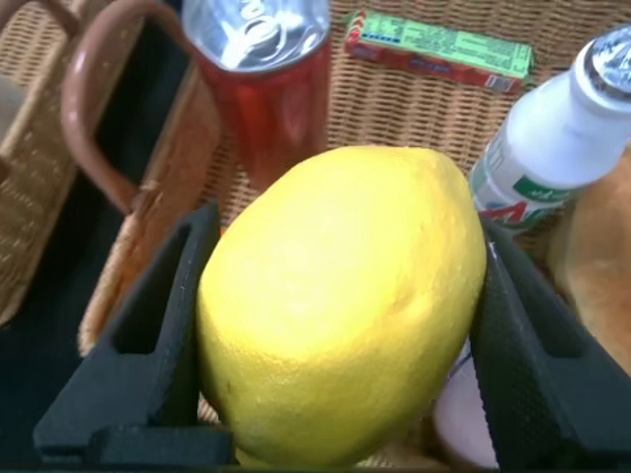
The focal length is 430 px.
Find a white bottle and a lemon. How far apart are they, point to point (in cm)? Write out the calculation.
White bottle: pixel (555, 150), depth: about 18.1 cm
Lemon: pixel (342, 281), depth: about 7.9 cm
Offset in the image plane: about 11.1 cm
Depth offset = 18.1 - 7.9 = 10.2 cm
Total distance = sqrt(offset in the image plane^2 + depth offset^2) = sqrt(11.1^2 + 10.2^2) = 15.1 cm
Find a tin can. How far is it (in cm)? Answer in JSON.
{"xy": [259, 38], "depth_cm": 15.7}
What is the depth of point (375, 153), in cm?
9.9
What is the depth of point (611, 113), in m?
0.154
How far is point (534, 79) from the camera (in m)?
0.310
